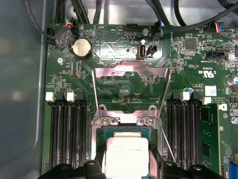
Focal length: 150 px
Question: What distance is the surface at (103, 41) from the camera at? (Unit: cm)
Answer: 16.7 centimeters

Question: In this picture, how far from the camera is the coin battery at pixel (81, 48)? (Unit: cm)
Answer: 16.0 centimeters

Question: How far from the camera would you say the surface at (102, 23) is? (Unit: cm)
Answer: 18.5 centimeters

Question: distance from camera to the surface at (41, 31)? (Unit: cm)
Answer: 14.2 centimeters

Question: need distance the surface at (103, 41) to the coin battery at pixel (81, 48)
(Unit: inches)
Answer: 1.0 inches

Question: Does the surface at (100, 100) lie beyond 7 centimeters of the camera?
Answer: yes

